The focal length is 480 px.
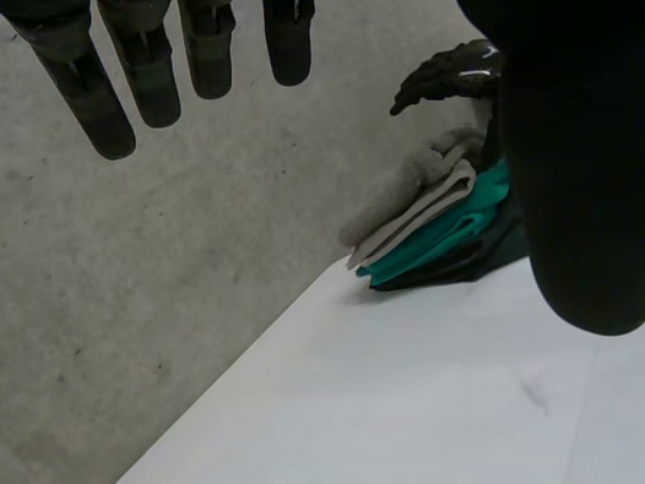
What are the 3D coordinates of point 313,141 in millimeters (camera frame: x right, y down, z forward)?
(-20, -214, 1042)

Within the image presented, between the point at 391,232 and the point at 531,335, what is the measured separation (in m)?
0.219

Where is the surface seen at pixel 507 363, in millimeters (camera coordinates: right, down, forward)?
(164, 108, 428)

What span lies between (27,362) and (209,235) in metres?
0.330

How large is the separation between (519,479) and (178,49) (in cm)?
80.4

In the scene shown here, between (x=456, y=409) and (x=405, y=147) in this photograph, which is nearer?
(x=456, y=409)

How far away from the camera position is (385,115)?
4.140 ft

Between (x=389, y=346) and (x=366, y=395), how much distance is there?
0.083 meters

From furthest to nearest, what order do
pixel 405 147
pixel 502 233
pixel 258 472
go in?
1. pixel 405 147
2. pixel 502 233
3. pixel 258 472

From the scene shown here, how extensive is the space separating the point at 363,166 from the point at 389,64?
1.186ft

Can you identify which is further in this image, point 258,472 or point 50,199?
point 50,199

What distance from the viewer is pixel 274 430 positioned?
517 mm

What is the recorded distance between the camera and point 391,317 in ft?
2.037

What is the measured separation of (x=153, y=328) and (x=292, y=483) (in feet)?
1.192

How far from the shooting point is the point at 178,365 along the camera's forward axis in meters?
0.710

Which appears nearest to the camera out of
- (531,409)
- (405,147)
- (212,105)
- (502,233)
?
(531,409)

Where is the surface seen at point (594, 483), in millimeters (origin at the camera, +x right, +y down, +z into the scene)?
(165, 147, 288)

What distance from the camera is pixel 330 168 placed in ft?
3.487

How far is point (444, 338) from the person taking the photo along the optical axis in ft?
1.679

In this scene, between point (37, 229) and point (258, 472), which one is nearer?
point (258, 472)

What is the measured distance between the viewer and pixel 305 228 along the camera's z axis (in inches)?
38.15

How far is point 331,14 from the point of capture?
1.190m

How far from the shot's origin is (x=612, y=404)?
0.334 meters
